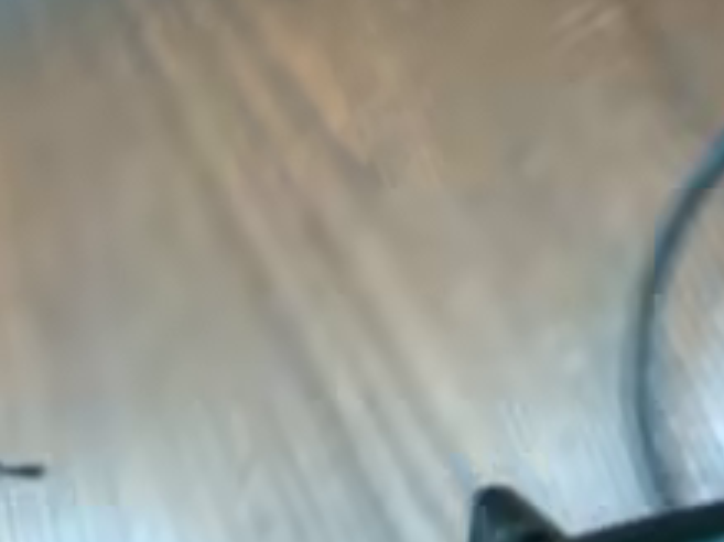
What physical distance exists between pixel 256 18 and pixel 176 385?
123mm

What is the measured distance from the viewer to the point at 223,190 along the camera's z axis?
334 mm

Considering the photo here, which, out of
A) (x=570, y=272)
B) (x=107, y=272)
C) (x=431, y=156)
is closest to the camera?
(x=570, y=272)

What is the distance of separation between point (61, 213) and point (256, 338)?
8.7 cm

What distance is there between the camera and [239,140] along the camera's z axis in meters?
0.338

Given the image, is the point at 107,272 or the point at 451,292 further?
the point at 107,272

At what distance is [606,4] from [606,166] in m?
0.050

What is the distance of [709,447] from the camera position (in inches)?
10.72

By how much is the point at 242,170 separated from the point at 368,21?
0.062 metres

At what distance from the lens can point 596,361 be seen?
11.26 inches

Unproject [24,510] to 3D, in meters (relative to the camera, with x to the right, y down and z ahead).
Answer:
(-0.102, 0.072, 0.323)

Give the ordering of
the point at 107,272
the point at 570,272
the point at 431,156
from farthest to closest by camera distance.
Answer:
the point at 107,272 → the point at 431,156 → the point at 570,272

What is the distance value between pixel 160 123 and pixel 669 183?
160mm

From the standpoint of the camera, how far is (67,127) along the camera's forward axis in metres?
0.362

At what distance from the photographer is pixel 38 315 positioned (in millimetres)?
342

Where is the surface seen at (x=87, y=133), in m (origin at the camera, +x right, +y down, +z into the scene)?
(-0.094, -0.047, 0.358)

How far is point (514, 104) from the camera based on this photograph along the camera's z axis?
0.313m

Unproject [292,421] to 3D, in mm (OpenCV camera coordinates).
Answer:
(-20, 41, 305)

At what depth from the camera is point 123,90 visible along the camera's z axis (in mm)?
358

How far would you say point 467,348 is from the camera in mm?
297

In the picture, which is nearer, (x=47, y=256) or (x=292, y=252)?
(x=292, y=252)

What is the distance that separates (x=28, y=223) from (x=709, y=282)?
0.212 meters
